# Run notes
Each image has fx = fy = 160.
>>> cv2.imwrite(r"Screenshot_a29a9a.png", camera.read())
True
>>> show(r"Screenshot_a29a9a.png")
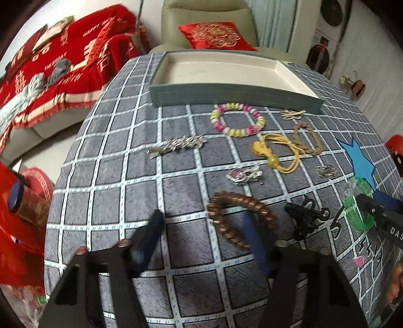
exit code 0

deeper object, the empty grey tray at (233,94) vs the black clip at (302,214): empty grey tray
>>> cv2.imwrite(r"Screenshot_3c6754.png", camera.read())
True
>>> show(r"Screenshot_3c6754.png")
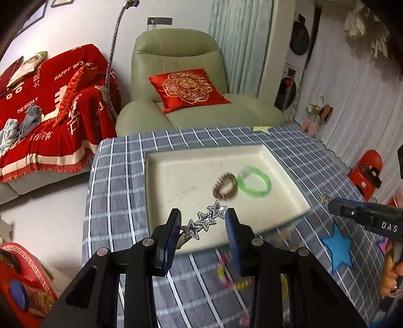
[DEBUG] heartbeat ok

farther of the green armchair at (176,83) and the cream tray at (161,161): green armchair
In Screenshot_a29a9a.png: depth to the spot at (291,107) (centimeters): 21.0
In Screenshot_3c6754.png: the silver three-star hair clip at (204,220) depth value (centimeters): 12.6
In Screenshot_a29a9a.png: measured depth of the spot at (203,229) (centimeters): 11.8
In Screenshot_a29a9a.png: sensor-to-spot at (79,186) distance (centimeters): 13.2
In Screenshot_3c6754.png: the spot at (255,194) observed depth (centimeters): 28.6
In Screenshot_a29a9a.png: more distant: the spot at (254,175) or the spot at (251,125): spot at (251,125)
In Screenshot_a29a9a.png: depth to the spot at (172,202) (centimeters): 13.0
